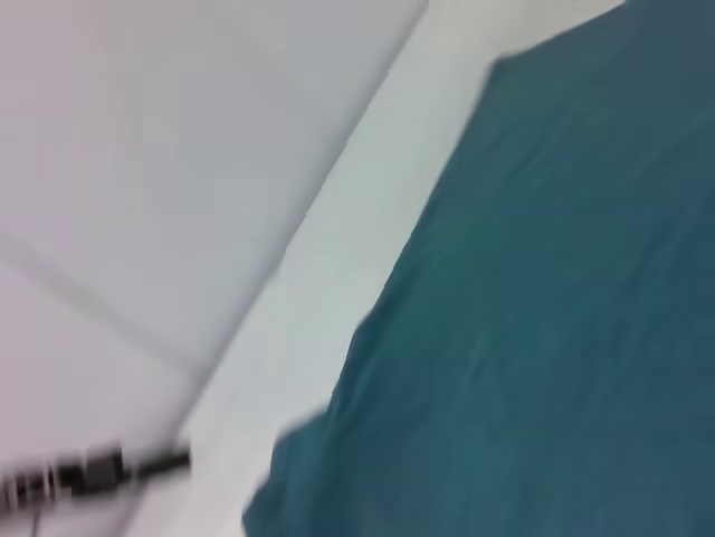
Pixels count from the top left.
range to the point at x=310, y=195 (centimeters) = 98.4
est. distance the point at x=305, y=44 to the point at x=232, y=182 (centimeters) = 23.6
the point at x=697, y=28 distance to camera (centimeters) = 56.5
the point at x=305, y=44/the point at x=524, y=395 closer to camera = point at x=524, y=395
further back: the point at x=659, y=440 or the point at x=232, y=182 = point at x=232, y=182
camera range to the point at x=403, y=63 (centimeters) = 104.1
